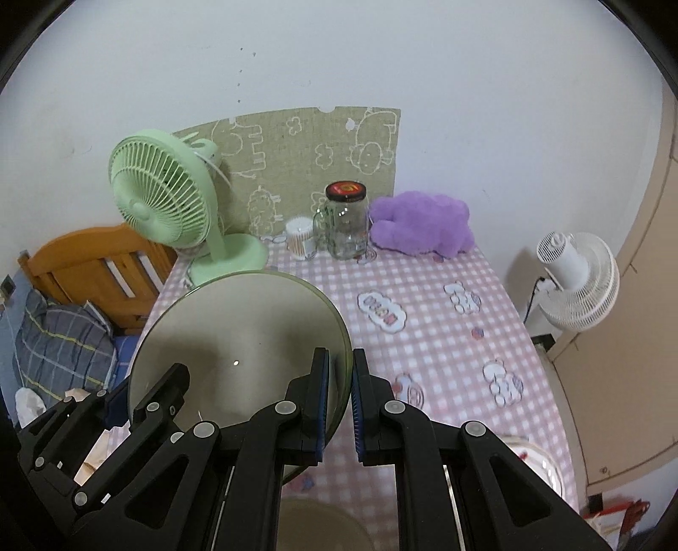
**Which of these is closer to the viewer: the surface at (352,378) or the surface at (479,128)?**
the surface at (352,378)

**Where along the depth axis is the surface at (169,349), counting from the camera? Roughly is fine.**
0.14 m

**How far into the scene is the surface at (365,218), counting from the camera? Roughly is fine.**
0.46 m

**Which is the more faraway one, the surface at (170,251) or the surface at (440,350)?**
the surface at (170,251)

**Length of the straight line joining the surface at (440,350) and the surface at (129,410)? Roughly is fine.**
0.38 m

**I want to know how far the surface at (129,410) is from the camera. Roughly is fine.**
0.09 m

